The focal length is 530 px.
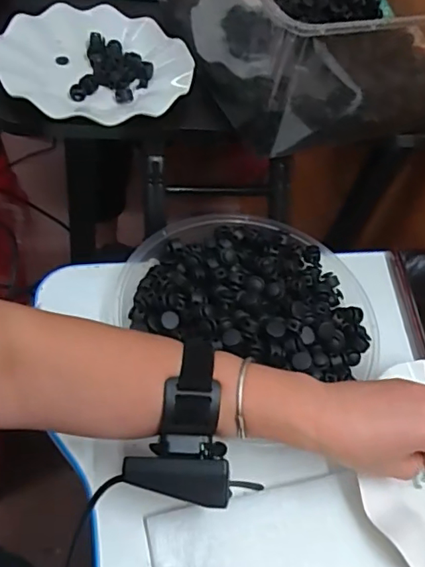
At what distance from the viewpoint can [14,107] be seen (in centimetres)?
46.4

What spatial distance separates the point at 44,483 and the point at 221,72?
0.829 meters

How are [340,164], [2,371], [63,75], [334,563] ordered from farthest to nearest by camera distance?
[340,164], [63,75], [334,563], [2,371]

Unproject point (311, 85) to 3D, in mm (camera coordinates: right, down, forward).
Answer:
(114, -227, 606)

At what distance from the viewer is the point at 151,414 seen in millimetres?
336

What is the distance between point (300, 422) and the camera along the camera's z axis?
34.2 cm

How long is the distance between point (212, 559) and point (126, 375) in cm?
15.3

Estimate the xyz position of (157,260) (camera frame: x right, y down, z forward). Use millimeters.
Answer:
(-54, -23, 521)

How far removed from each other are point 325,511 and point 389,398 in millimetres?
112

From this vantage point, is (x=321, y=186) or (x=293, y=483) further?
(x=321, y=186)

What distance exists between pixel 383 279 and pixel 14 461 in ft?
2.615

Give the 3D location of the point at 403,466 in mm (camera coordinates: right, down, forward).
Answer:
(134, 128, 374)

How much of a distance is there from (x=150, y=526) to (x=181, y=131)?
0.352 m

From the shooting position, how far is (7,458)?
1017 millimetres

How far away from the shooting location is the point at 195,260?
0.510 meters

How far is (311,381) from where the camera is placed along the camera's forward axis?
0.367 meters

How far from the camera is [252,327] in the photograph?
440 mm

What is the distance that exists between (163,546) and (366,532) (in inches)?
5.98

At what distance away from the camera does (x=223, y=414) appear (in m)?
0.339

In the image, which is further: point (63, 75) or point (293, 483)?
point (63, 75)

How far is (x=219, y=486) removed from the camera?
341 millimetres

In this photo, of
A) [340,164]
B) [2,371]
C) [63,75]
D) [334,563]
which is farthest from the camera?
[340,164]

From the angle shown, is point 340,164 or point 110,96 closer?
point 110,96
